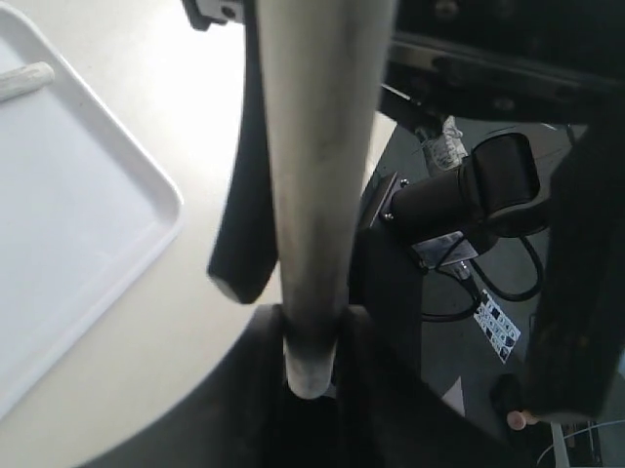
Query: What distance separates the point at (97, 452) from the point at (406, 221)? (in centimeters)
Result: 34.7
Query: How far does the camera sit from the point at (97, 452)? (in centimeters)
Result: 27.1
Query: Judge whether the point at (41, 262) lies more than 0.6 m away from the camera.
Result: No.
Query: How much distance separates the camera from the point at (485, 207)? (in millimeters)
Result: 452
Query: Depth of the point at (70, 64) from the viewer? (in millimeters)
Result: 339
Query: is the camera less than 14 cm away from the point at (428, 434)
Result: Yes.
